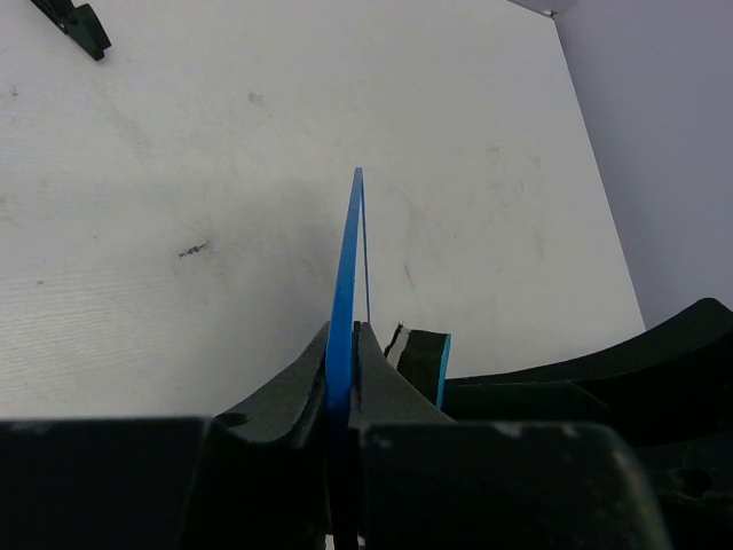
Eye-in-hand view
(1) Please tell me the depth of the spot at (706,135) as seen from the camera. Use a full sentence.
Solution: The spot at (706,135) is at a depth of 0.689 meters.
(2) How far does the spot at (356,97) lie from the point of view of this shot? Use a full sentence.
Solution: The camera sees the spot at (356,97) at a depth of 0.509 meters.
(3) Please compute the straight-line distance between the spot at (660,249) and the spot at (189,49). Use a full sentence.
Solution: A straight line from the spot at (660,249) to the spot at (189,49) would be 0.764 meters long.
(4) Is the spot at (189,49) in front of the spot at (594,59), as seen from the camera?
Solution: Yes
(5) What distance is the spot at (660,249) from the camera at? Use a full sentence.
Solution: The camera sees the spot at (660,249) at a depth of 0.756 meters.
